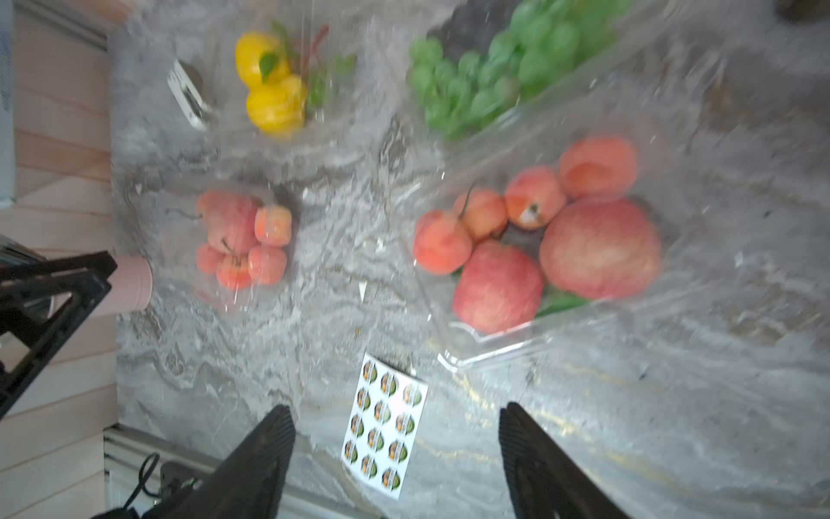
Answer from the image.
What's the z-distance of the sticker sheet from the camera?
30.4 centimeters.
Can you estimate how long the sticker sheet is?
12.4 centimeters.
